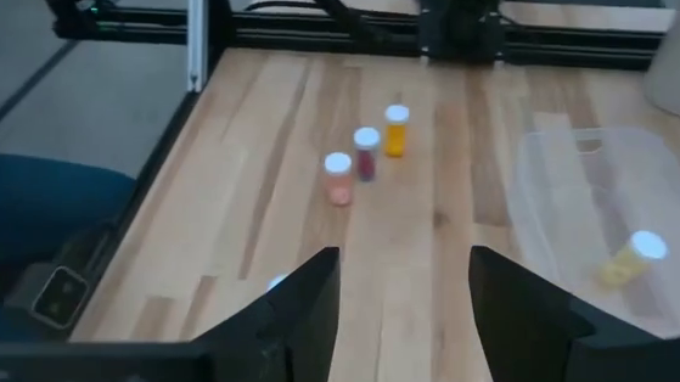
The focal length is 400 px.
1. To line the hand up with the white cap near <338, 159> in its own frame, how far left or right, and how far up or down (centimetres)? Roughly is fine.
The sideways and vertical offset from the gripper's axis to the white cap near <338, 159> is 3 cm to the left and 5 cm down.
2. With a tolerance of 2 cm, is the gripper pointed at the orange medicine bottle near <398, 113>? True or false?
False.
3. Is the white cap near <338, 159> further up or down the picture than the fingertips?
The white cap near <338, 159> is further up in the picture.
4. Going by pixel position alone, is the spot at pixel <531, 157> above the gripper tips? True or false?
True.
